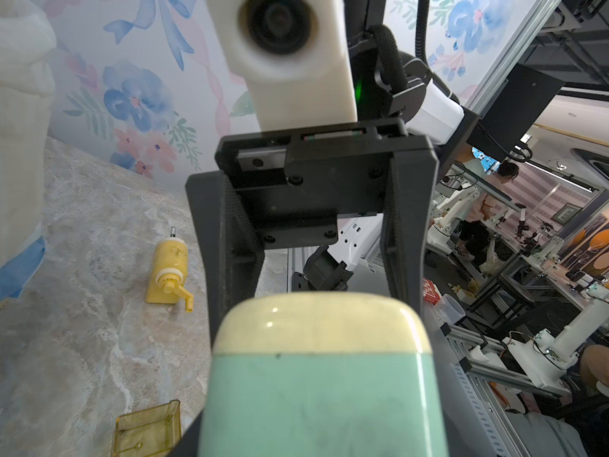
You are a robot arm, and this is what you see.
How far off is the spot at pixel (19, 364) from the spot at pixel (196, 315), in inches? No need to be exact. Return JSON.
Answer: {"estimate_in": 7}
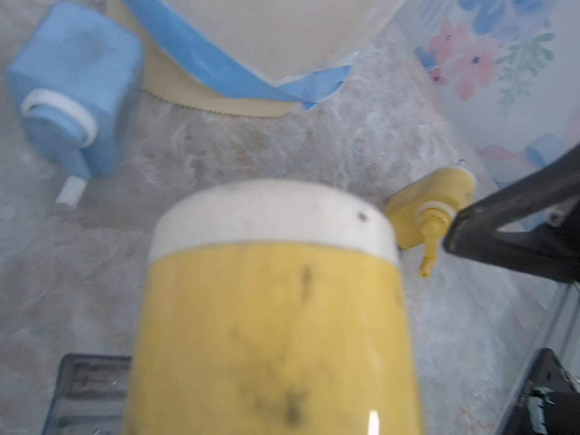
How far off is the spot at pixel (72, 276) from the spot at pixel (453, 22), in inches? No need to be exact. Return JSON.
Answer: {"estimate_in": 27}
